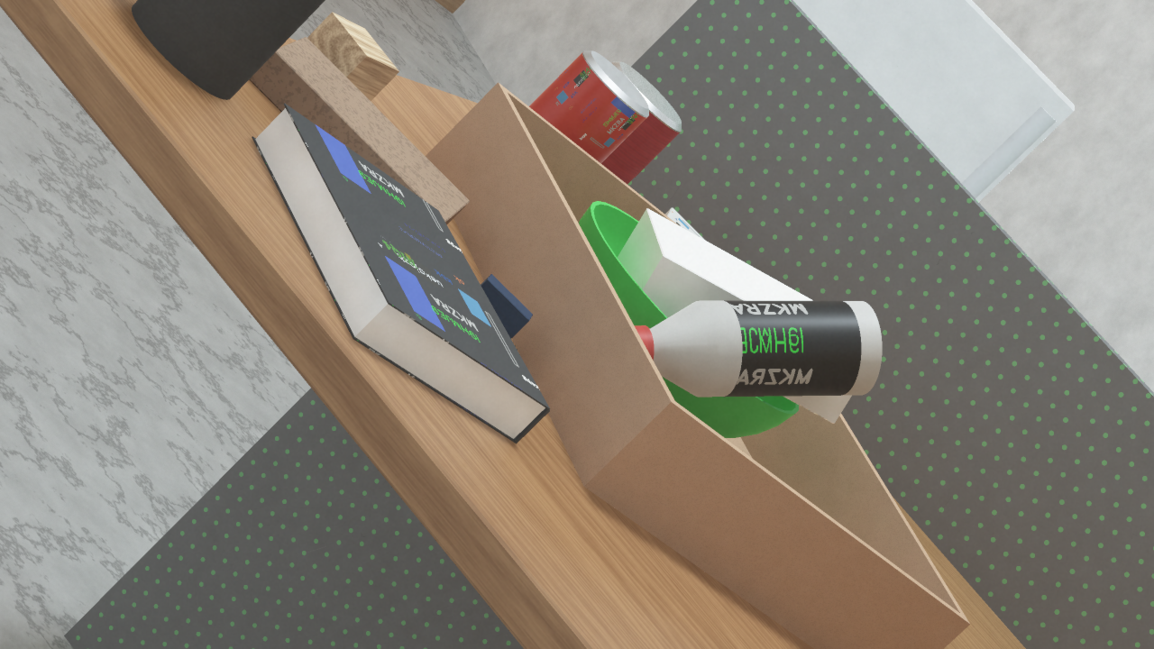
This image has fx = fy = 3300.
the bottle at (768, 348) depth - 7 ft.
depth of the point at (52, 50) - 6 ft.
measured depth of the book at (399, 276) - 6 ft.
